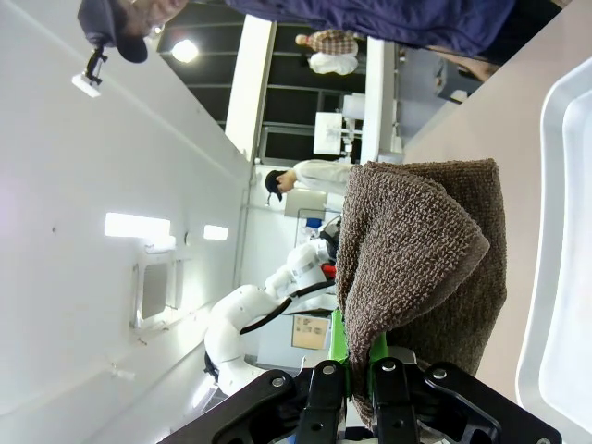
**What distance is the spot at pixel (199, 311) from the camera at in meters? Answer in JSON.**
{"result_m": 4.24}

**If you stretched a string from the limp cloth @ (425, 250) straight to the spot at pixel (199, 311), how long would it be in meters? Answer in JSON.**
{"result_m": 4.43}

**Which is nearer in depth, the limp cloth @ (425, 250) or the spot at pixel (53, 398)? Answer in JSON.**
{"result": "limp cloth @ (425, 250)"}

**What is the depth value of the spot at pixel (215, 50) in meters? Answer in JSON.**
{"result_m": 6.03}

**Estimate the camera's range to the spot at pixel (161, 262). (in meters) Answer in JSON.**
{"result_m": 3.12}

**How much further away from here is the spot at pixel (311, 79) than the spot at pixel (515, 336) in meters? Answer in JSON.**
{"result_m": 6.04}

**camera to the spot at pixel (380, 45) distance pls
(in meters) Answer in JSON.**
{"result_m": 1.78}

